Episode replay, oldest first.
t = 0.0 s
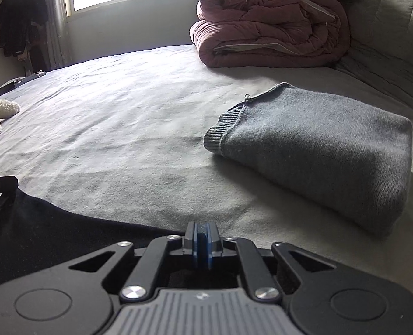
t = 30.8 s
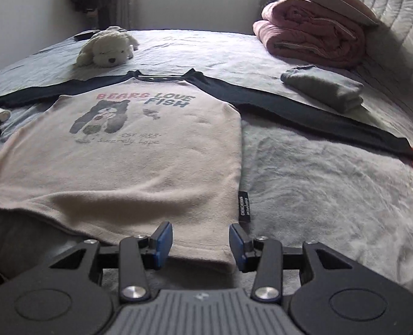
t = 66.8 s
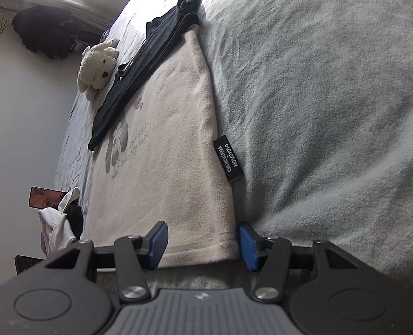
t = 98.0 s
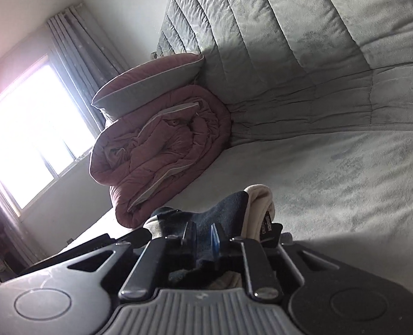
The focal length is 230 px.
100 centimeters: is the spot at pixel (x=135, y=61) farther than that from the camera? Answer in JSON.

{"value": true}

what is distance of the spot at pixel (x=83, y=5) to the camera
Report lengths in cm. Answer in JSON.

{"value_cm": 189.5}

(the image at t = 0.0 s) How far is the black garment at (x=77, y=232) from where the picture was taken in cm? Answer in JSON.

{"value_cm": 14.3}

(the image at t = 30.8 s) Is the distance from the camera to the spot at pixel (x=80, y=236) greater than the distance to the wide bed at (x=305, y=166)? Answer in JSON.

{"value": false}

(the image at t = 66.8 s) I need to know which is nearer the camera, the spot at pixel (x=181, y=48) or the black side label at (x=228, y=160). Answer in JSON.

{"value": "black side label at (x=228, y=160)"}

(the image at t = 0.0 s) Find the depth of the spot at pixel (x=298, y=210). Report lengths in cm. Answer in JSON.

{"value_cm": 17.4}

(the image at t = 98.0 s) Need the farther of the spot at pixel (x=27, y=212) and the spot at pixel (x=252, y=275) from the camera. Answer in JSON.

{"value": "spot at pixel (x=27, y=212)"}

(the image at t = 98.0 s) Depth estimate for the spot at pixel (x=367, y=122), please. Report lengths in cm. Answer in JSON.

{"value_cm": 26.7}

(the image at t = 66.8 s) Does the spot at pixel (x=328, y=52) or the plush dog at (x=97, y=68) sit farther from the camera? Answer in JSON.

{"value": "plush dog at (x=97, y=68)"}

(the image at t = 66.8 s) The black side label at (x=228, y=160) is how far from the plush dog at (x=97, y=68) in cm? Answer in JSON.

{"value_cm": 65.0}

